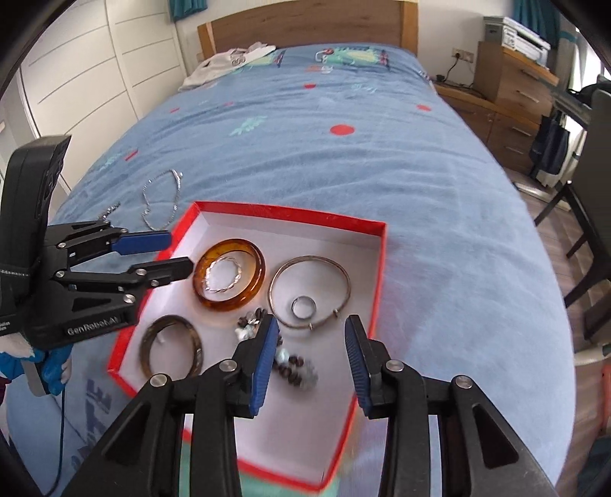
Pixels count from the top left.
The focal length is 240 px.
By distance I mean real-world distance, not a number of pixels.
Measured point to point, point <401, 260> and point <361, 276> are 41mm apart.
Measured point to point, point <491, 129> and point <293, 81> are 1248mm apart.
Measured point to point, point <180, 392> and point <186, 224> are 203mm apart.
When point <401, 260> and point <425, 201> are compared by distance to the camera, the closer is point <401, 260>.
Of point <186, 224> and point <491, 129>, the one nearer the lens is point <186, 224>.
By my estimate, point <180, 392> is 65mm from the camera.
